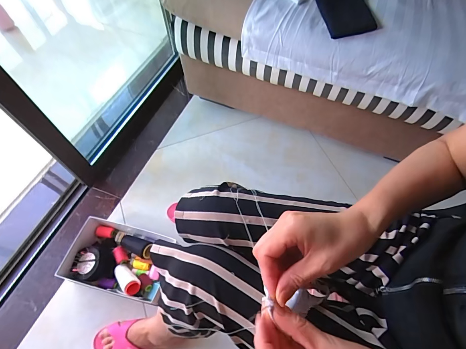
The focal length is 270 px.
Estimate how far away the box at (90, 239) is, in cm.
81.2
